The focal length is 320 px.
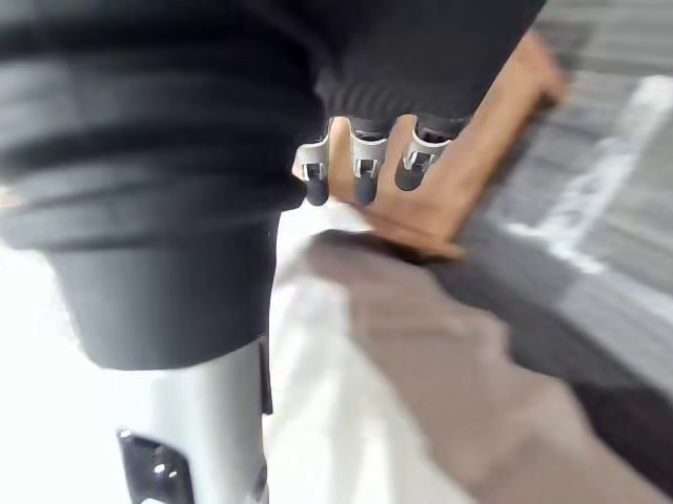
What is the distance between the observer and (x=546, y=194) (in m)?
0.668

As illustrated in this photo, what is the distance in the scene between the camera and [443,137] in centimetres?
13.9

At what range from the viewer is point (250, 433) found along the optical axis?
7.5 centimetres

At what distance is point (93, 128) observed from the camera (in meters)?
0.045

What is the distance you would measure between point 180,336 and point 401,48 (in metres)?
0.075

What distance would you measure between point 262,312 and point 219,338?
0.011m

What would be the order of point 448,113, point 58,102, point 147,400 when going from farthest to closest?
point 448,113
point 147,400
point 58,102

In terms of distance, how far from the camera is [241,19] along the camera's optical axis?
0.150 feet

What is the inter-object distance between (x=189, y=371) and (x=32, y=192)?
40mm

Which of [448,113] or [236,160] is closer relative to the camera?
[236,160]

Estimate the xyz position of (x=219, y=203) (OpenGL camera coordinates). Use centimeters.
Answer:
(-1.8, 1.0, -5.3)

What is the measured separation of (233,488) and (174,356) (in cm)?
3.6

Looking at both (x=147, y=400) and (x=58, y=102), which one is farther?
(x=147, y=400)

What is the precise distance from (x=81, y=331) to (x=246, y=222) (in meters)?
0.040

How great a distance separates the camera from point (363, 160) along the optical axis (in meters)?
0.173

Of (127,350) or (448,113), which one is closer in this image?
(127,350)

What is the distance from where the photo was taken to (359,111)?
8.6cm

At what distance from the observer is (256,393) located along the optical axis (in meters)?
0.074

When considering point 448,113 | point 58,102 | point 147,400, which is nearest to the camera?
point 58,102

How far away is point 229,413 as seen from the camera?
0.068m

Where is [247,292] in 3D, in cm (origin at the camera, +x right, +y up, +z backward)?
(-1.6, -0.6, -6.4)

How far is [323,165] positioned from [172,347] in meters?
0.126

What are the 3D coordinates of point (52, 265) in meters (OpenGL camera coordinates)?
(-0.051, 0.000, -0.058)
